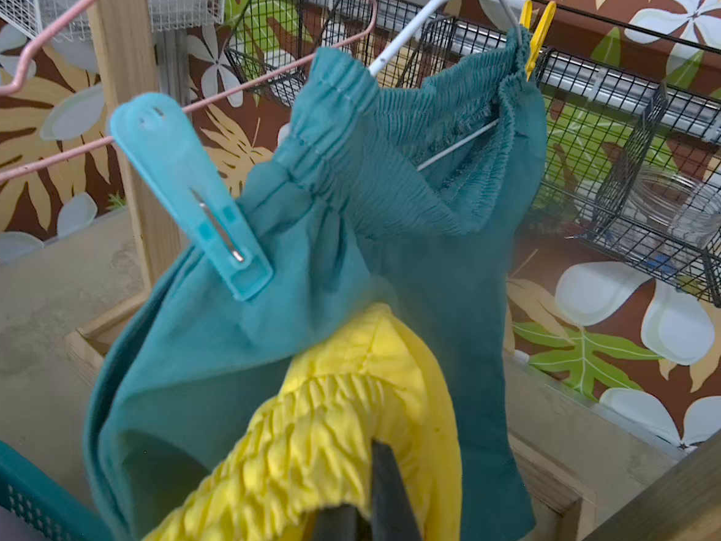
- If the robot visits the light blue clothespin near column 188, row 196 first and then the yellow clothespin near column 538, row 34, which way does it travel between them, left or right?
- right
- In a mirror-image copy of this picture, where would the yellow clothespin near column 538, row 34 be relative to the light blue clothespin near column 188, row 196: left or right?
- left
